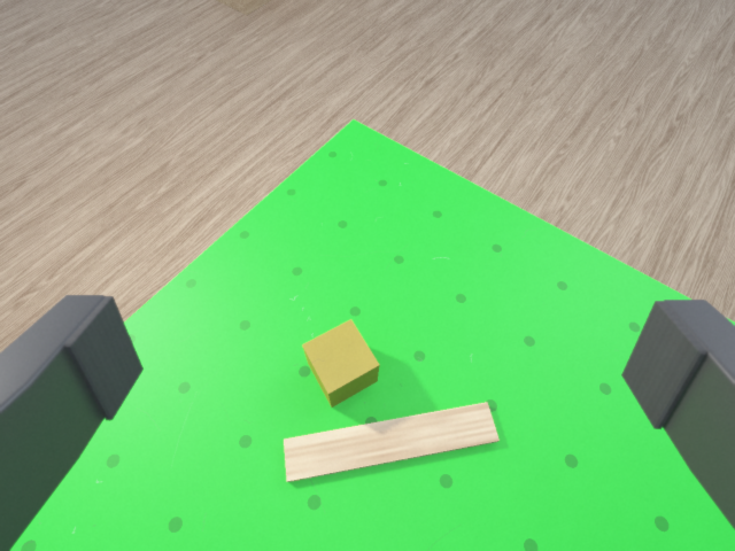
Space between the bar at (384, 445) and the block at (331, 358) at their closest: 0.6 inches
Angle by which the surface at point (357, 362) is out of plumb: 90°
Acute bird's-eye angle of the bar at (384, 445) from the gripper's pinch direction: 11°
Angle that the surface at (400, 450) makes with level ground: 0°
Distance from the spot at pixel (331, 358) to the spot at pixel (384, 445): 2.5 inches
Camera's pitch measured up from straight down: 30°
